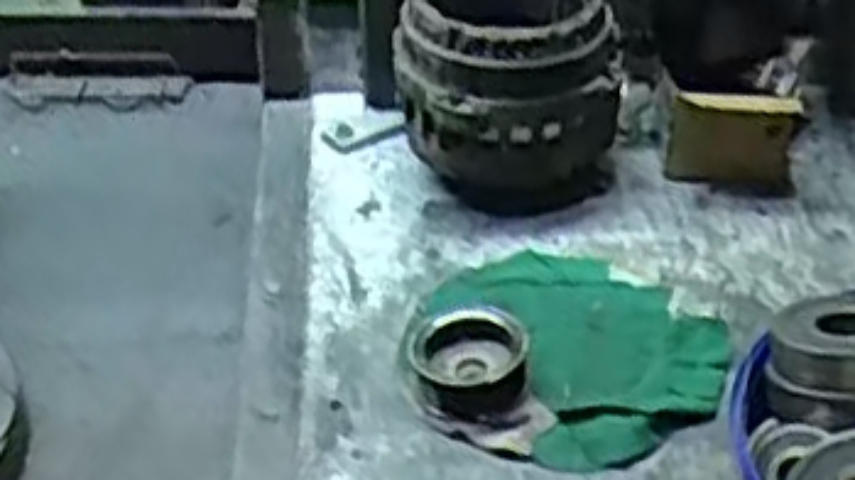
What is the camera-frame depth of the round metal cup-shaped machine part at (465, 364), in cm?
73.2
